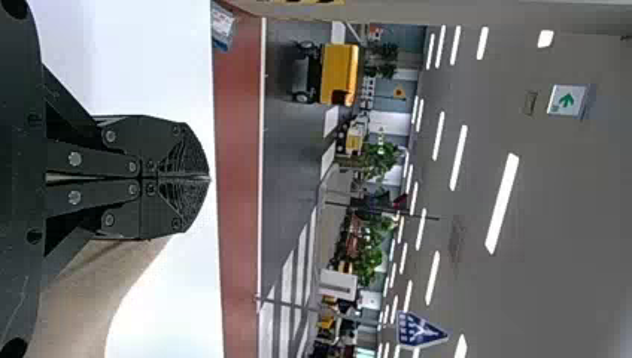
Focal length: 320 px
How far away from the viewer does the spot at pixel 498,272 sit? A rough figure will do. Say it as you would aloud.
twelve feet
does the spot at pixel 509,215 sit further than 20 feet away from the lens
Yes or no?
no
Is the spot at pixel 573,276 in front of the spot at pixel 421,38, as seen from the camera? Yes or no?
yes
